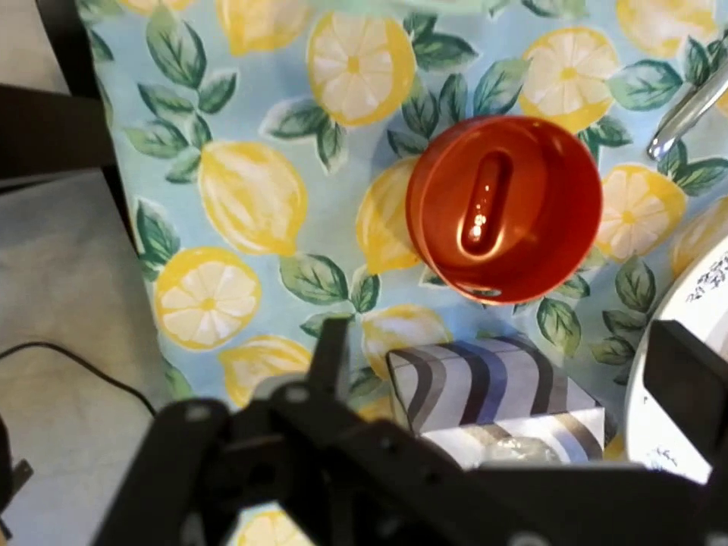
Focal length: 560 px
**Compute the norm of the vector from the spot at (251, 87) to the lemon-print tablecloth near (331, 205).**
9.5 cm.

**Tell me the distance from the camera to the small round red plastic lid near (505, 208).**
40.0 cm.

**depth check: the spot at (650, 91) vs the spot at (128, 265), which is farther**
The spot at (128, 265).

**Depth estimate for the spot at (542, 47), please.**
39.0 cm.

